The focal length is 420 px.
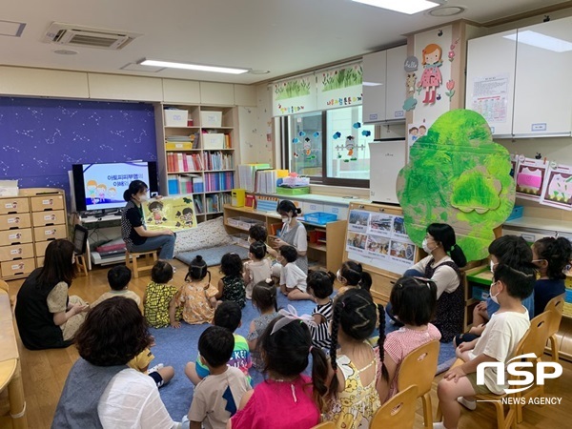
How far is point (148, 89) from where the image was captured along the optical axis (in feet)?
18.3

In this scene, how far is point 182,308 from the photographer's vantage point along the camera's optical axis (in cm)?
359

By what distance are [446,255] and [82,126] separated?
4.77 meters

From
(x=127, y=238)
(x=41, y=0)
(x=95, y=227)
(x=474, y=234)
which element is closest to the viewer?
(x=41, y=0)

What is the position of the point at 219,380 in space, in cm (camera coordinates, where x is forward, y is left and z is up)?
(186, 29, -74)

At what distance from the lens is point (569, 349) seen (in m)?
2.84

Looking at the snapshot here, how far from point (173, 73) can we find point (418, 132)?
10.7ft

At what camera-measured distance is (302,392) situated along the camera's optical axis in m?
1.39

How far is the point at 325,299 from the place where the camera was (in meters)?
2.86

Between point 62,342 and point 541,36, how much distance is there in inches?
163

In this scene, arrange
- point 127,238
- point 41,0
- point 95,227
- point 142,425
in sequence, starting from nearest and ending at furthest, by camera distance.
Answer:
point 142,425
point 41,0
point 127,238
point 95,227

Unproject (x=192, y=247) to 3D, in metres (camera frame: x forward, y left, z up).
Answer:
(6.08, 1.36, -0.48)

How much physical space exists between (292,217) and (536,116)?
2.39 metres

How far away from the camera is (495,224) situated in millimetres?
3094

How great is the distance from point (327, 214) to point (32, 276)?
2899 mm

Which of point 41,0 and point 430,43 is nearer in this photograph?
point 41,0

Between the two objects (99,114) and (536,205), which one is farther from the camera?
(99,114)

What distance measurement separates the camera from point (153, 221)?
203 inches

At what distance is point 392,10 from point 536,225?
1.91 metres

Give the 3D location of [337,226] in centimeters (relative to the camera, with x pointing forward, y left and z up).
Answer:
(462, -57, -13)

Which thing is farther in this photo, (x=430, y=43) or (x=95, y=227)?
(x=95, y=227)

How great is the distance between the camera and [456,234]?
3.35m

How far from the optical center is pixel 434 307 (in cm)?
197
